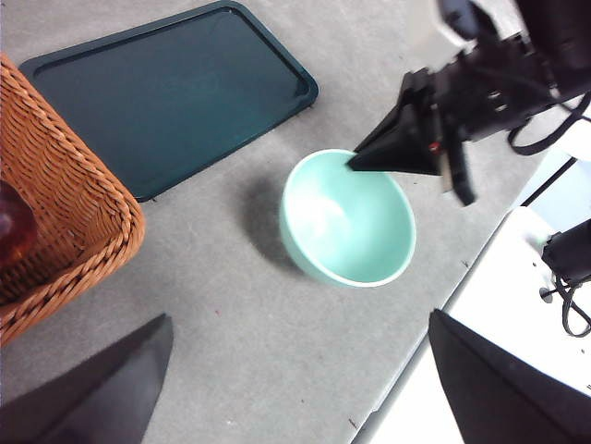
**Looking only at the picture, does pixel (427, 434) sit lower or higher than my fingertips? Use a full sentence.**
Pixel (427, 434) is lower in the picture.

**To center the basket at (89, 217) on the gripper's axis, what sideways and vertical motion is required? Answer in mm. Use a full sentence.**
The gripper should go 152 mm to the left and 30 mm down.

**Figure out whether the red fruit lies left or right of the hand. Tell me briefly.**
The answer is left.

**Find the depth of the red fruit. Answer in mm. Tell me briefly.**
Its depth is about 257 mm.

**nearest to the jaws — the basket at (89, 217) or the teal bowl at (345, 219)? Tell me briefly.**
The nearer one: the basket.

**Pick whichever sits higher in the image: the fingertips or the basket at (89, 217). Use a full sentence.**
In the image, the basket at (89, 217) appears higher than the fingertips.

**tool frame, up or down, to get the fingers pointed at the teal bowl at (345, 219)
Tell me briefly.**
The gripper should go down.

